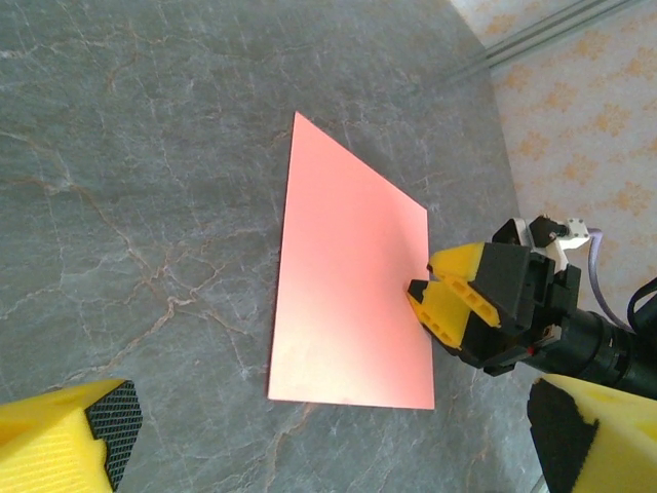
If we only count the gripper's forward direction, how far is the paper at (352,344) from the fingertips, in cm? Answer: around 15cm
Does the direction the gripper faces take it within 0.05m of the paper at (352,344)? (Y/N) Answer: N
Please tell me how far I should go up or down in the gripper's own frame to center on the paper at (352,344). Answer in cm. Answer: down 11cm
